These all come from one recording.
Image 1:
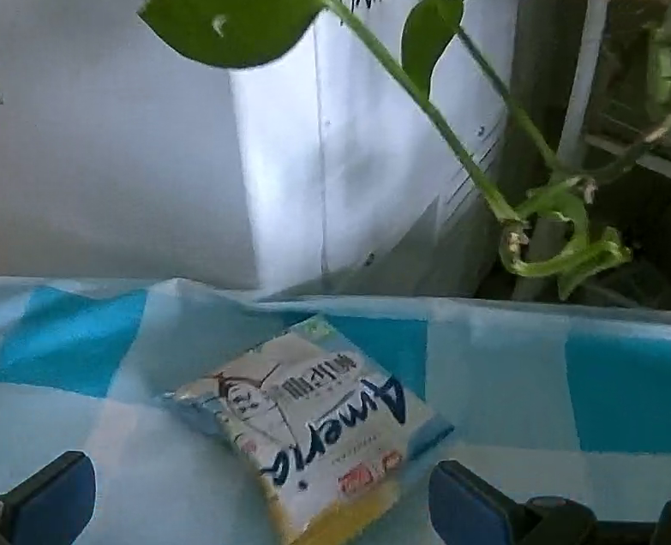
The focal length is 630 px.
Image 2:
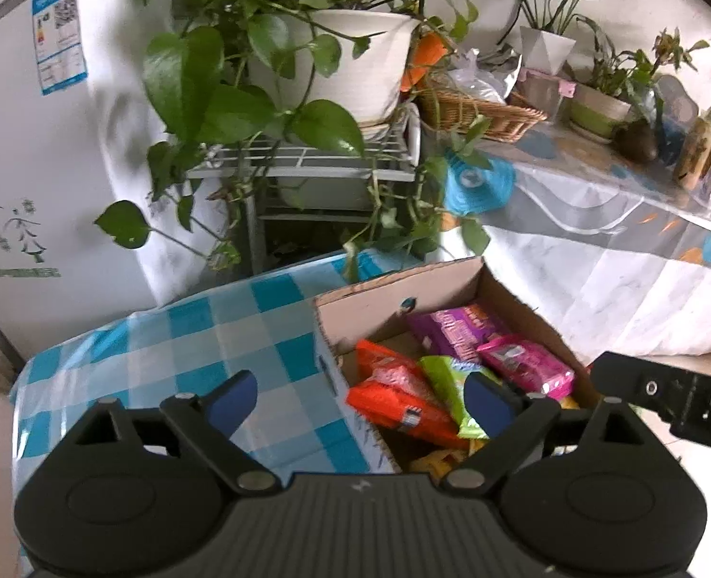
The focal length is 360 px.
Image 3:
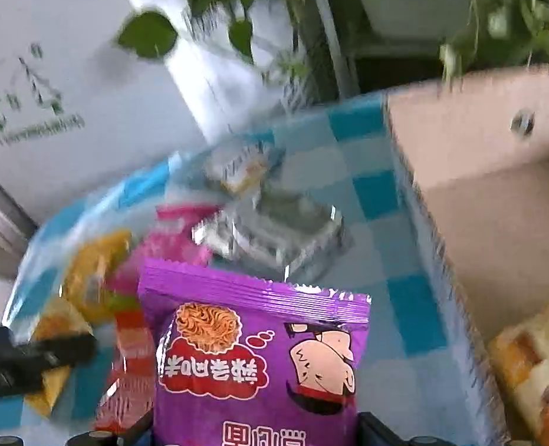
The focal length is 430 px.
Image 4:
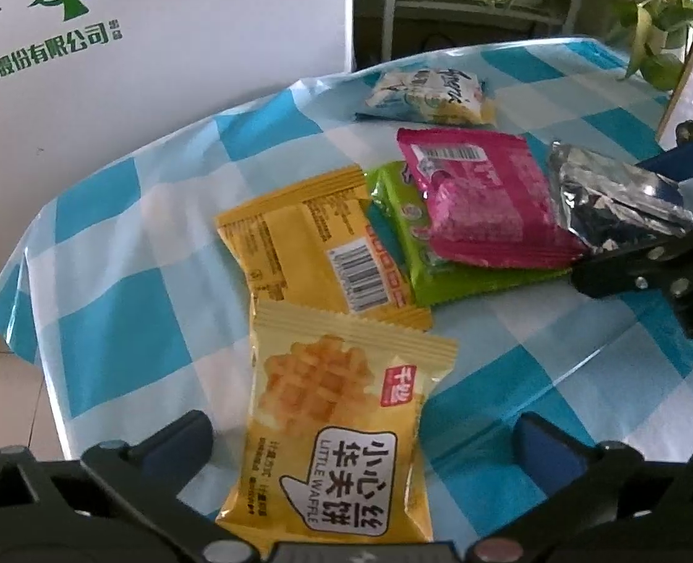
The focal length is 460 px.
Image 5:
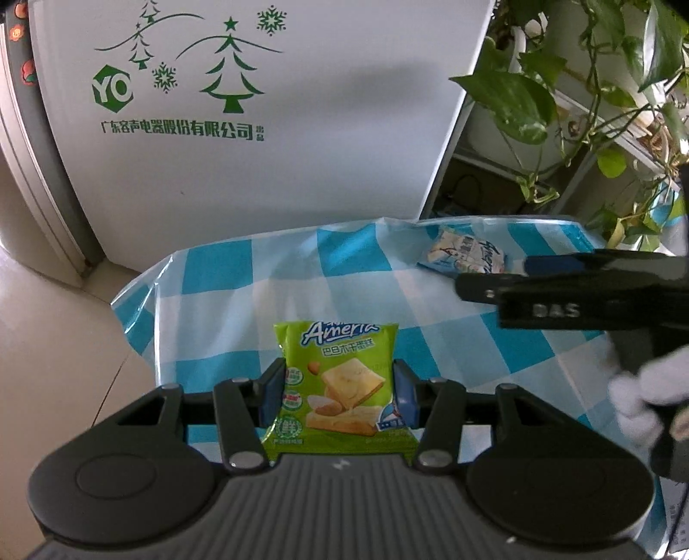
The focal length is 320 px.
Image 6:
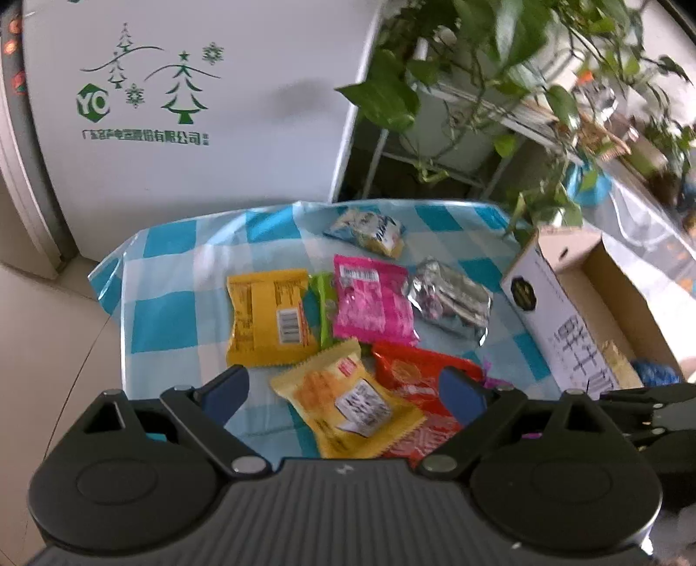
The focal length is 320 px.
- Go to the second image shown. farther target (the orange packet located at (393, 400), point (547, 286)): Point (547, 286).
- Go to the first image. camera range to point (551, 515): 8.7 cm.
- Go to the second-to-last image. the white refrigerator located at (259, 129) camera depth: 25.3 cm.
